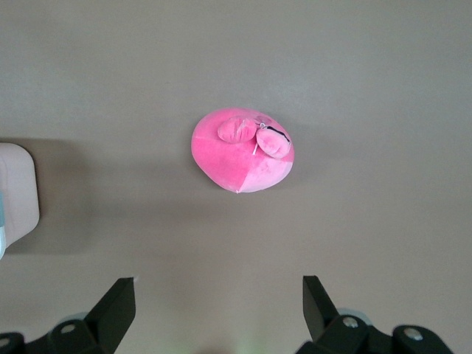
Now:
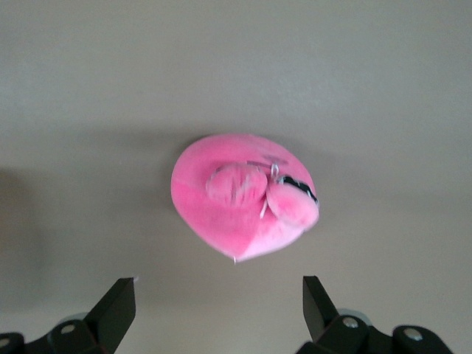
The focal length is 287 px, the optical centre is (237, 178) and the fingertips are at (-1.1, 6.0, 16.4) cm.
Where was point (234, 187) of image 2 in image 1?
[235, 128]
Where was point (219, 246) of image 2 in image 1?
[225, 181]
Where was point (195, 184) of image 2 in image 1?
[210, 137]
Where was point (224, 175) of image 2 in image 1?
[229, 122]
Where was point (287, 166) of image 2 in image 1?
[270, 123]
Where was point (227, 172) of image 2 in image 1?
[231, 120]
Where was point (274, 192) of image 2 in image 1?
[261, 133]
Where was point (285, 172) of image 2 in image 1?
[269, 125]
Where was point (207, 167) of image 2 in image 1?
[217, 124]
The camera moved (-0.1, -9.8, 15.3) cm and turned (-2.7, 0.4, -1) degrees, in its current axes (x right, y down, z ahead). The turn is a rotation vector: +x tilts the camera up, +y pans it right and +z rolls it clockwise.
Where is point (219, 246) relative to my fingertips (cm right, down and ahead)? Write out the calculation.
Same point in image 1: (225, 181)
Lens distortion: small
With the camera's turn undone = (225, 181) rotated by (2.7, -0.4, 1) degrees = (223, 167)
Shift in y = 167 - 246 = -79 px
Pixels from centre = 167 - 178 = -11 px
Depth = (focal length * move down - pixels from centre * move ahead) / shift = (287 * (-9.8) - (-11) * 15.3) / (-79) = (-2812.6 - (-168.3)) / (-79) = -2644.3 / (-79) = 33.5 cm
Right of the camera = (x - centre x) * depth / focal length = (219 - 237) * 33.5 / 287 = -2.1 cm
Down from the camera = (y - centre y) * depth / focal length = (246 - 178) * 33.5 / 287 = 7.9 cm
Offset = (right, down, depth) - fingertips = (-2.1, 7.9, 33.5) - (-1.1, 6.0, 16.4) = (-1.0, 1.9, 17.1) cm
Between the fingers? no
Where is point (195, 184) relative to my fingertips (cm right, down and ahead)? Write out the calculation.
Same point in image 1: (210, 137)
Lens distortion: small
With the camera's turn undone = (210, 137) rotated by (2.7, -0.4, 1) degrees = (209, 123)
Shift in y = 123 - 184 = -61 px
Pixels from centre = 123 - 178 = -55 px
Depth = (focal length * move down - pixels from centre * move ahead) / shift = (287 * (-9.8) - (-55) * 15.3) / (-61) = (-2812.6 - (-841.5)) / (-61) = -1971.1 / (-61) = 32.3 cm
Right of the camera = (x - centre x) * depth / focal length = (195 - 237) * 32.3 / 287 = -4.7 cm
Down from the camera = (y - centre y) * depth / focal length = (184 - 178) * 32.3 / 287 = 0.7 cm
Offset = (right, down, depth) - fingertips = (-4.7, 0.7, 32.3) - (-1.1, 6.0, 16.4) = (-3.6, -5.3, 15.9) cm
Between the fingers? no
